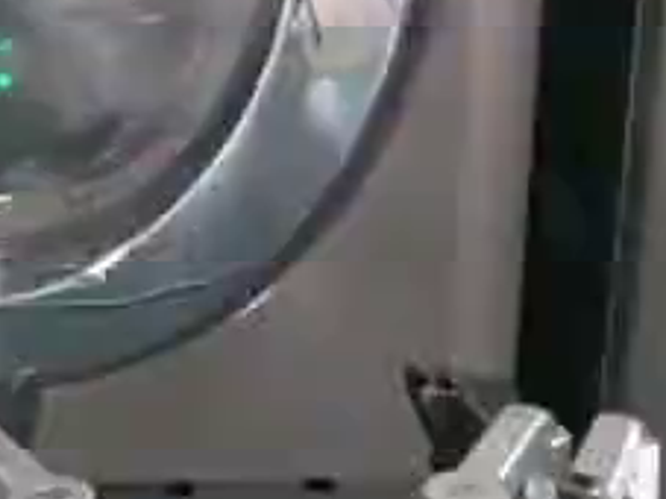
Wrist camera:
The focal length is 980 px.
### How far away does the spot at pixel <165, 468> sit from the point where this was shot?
0.704 m, roughly.

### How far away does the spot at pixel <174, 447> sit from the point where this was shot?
0.698 m, roughly.

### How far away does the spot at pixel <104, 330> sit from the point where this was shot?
0.601 m, roughly.

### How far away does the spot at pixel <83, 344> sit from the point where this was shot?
0.601 m, roughly.

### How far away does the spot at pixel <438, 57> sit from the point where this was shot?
0.595 m, roughly.

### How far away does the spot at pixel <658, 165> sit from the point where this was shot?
0.633 m, roughly.

